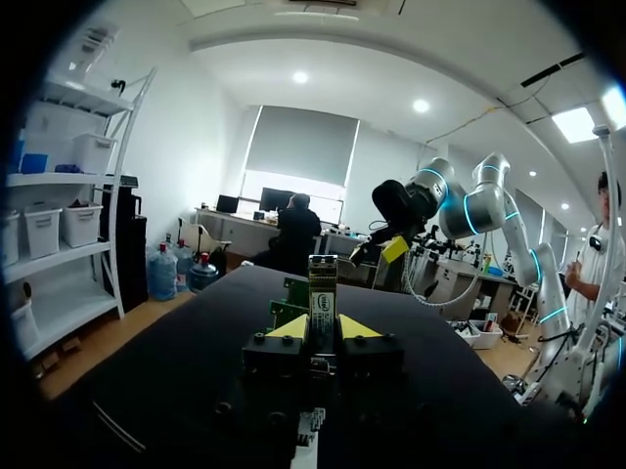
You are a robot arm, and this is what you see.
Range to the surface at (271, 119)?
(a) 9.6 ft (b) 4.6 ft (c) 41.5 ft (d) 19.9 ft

(a) 9.6 ft

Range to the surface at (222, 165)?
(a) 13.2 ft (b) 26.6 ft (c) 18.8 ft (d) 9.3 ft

(d) 9.3 ft

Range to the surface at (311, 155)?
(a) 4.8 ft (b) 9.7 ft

(b) 9.7 ft

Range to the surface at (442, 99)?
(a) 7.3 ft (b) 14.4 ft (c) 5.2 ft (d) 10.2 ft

(c) 5.2 ft

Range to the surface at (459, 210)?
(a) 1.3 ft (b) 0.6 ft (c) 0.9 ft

(a) 1.3 ft

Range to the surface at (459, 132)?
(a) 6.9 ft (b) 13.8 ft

(a) 6.9 ft

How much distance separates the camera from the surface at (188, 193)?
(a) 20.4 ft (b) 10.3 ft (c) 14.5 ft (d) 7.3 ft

(d) 7.3 ft

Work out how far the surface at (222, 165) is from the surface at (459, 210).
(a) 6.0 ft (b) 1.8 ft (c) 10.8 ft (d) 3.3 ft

(c) 10.8 ft

